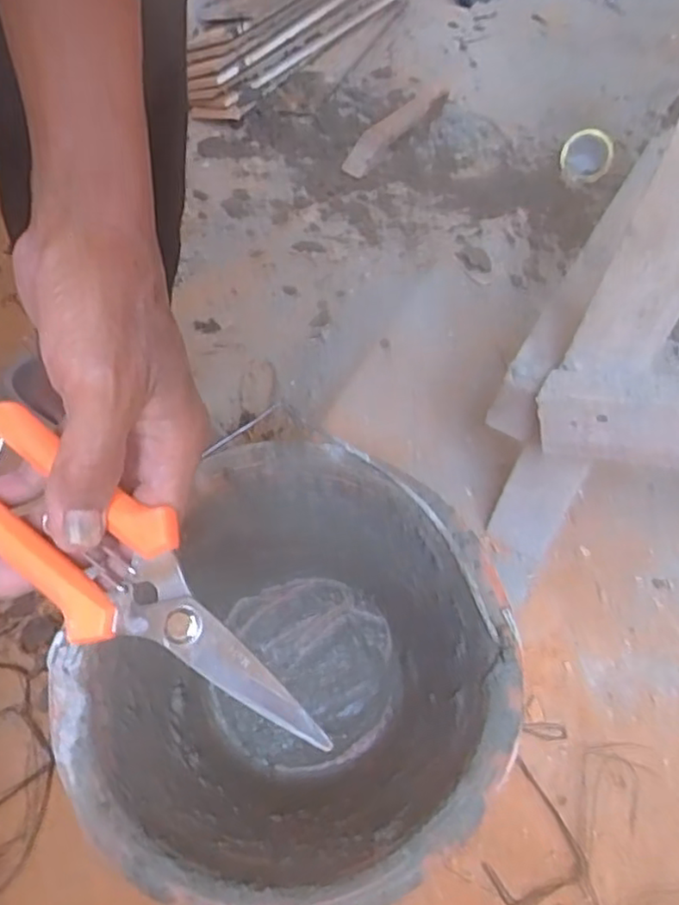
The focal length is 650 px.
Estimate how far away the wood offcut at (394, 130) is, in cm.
104.0
